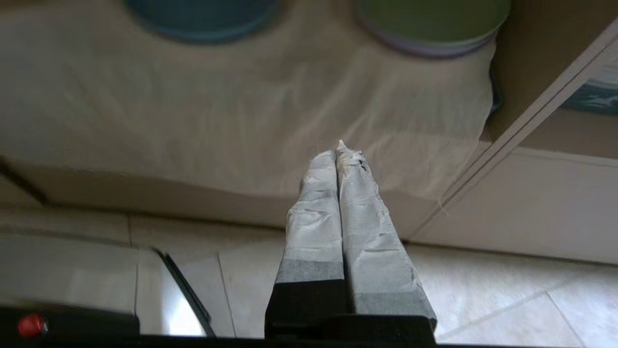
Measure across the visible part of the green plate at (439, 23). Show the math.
Real size ~ 15.3 cm
Edges: (372, 23), (501, 23)
Size in the image = 501 - 372 = 129 px
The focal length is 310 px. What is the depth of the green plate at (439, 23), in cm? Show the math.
Distance from the camera = focal length * real size / size in the image = 310 * 15.3 / 129 = 36.8 cm
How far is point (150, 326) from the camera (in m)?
0.413
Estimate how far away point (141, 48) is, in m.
0.363
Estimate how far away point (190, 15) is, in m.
0.388
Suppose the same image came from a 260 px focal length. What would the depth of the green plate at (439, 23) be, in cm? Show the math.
Distance from the camera = focal length * real size / size in the image = 260 * 15.3 / 129 = 30.8 cm
